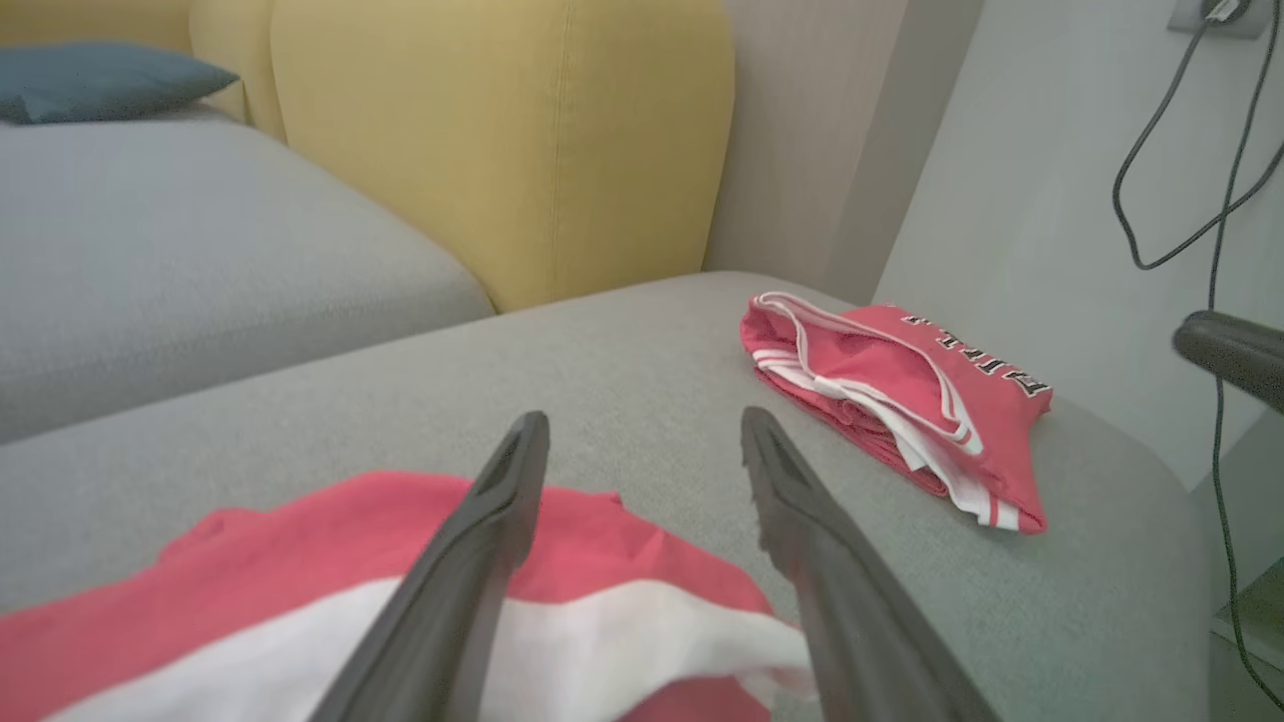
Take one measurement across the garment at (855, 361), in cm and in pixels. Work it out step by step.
True size ≈ 19.2 cm
Edge pixels: (751, 300), (1031, 464)
Apparent size = √((1031 - 751)² + (464 - 300)²) = 324 px
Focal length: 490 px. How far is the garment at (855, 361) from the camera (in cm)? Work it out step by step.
Depth = focal length · true size / apparent size = 490 · 19.2 / 324 = 29.0 cm
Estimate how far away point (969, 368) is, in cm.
34.4
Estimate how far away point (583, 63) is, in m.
0.470
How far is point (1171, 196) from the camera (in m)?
0.575
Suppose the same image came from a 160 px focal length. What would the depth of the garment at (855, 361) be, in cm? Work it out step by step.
Depth = focal length · true size / apparent size = 160 · 19.2 / 324 = 9.5 cm
